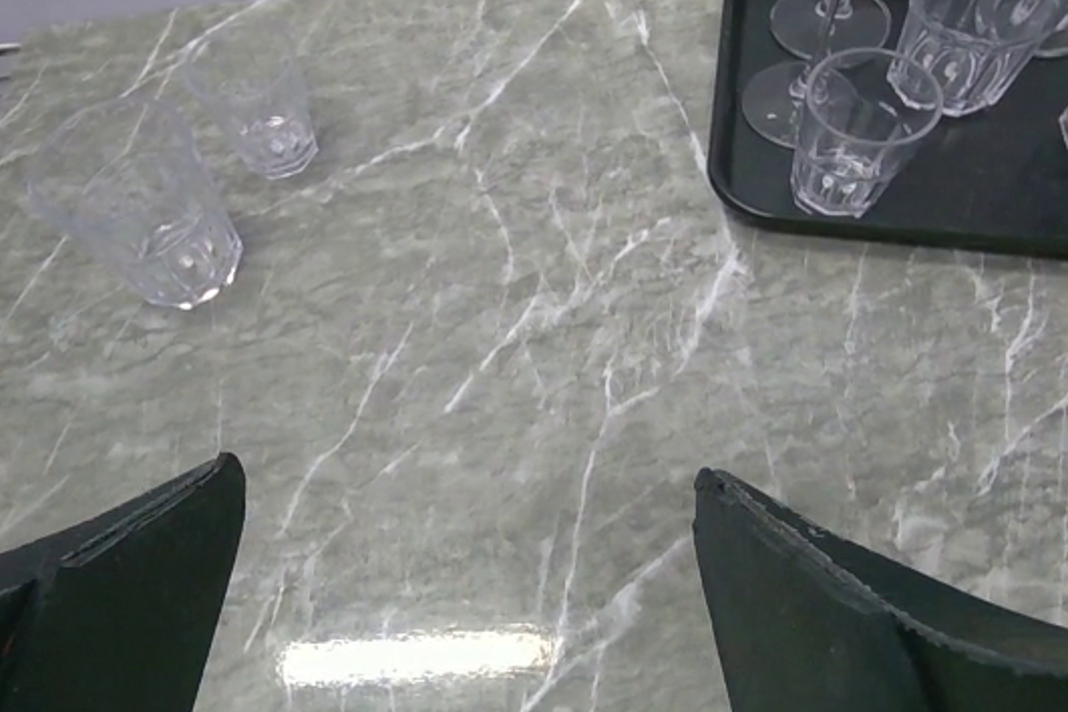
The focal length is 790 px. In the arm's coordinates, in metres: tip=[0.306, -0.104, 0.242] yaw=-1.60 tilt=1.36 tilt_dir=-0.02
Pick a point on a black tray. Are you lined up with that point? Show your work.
Black tray: pixel (994, 182)
Going straight down, the gripper lands at: (522, 663)
Error right in the image ≈ 0.266 m
Error up in the image ≈ 0.254 m
Image right, in the arm's axes = (cos(yaw), sin(yaw)) = (cos(-1.60), sin(-1.60)) = (-0.029, -1.000)
Image up, in the arm's axes = (-sin(yaw), cos(yaw)) = (1.000, -0.029)
Move = error right * image right + error up * image up = 0.266 * (-0.029, -1.000) + 0.254 * (1.000, -0.029) = (0.246, -0.273) m
New position = tip + move = (0.306, -0.104) + (0.246, -0.273) = (0.552, -0.377) m
Length of the move = sqrt(0.246^2 + (-0.273)^2) = 0.367 m
Lined up (within 0.02 m)? 0.367 >= 0.02, so no
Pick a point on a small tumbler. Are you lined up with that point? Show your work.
Small tumbler: pixel (843, 143)
Going straight down, the gripper lands at: (522, 663)
Error right in the image ≈ 0.161 m
Error up in the image ≈ 0.232 m
Image right, in the arm's axes = (cos(yaw), sin(yaw)) = (cos(-1.60), sin(-1.60)) = (-0.029, -1.000)
Image up, in the arm's axes = (-sin(yaw), cos(yaw)) = (1.000, -0.029)
Move = error right * image right + error up * image up = 0.161 * (-0.029, -1.000) + 0.232 * (1.000, -0.029) = (0.227, -0.168) m
New position = tip + move = (0.306, -0.104) + (0.227, -0.168) = (0.533, -0.272) m
Length of the move = sqrt(0.227^2 + (-0.168)^2) = 0.282 m
Lined up (within 0.02 m)? 0.282 >= 0.02, so no
